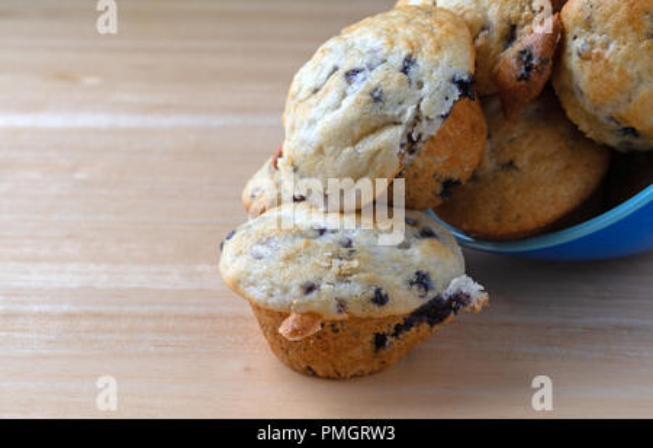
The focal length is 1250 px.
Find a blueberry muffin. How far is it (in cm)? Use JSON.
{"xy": [346, 287], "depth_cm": 37.3}
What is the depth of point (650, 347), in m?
0.410
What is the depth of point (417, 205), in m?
0.400
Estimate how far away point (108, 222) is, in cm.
49.4
